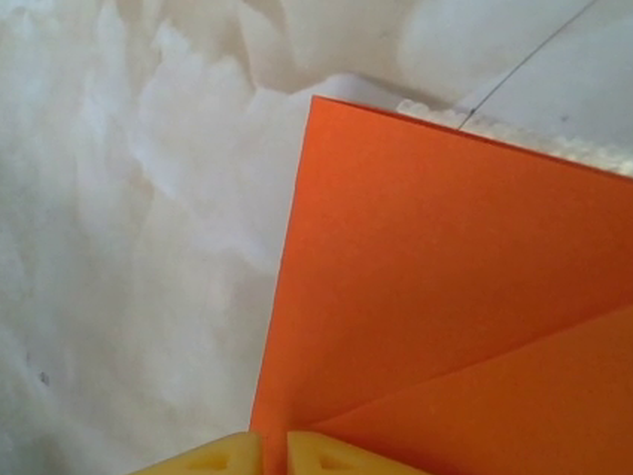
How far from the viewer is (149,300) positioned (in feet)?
0.40

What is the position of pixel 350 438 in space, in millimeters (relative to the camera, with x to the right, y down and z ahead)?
(5, 29, 86)

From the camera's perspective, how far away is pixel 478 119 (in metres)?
0.07

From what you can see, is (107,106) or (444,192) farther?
(107,106)

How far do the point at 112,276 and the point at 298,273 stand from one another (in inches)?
2.30

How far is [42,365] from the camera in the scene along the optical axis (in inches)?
6.16

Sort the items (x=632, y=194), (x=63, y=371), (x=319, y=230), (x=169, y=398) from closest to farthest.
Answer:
(x=632, y=194) < (x=319, y=230) < (x=169, y=398) < (x=63, y=371)

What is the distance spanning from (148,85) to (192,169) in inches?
0.85

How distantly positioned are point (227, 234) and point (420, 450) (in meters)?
0.05

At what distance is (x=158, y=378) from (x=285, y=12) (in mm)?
77

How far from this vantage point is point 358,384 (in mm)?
84

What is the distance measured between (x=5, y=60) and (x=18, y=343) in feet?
0.27

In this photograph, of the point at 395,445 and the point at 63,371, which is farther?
the point at 63,371

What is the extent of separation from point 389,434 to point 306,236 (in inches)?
1.21

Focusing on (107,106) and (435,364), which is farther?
(107,106)

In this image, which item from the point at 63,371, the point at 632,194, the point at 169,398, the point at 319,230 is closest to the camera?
the point at 632,194

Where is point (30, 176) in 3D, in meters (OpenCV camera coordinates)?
(-0.077, -0.016, 0.152)

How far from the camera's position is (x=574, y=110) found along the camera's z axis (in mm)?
67

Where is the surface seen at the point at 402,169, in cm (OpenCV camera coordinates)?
(1.1, -0.9, 7.8)

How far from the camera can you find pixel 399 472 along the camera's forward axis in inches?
2.97

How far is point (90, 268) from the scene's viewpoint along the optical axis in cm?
13.6

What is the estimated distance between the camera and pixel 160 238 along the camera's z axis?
11.7 centimetres

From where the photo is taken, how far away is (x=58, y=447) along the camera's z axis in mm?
154
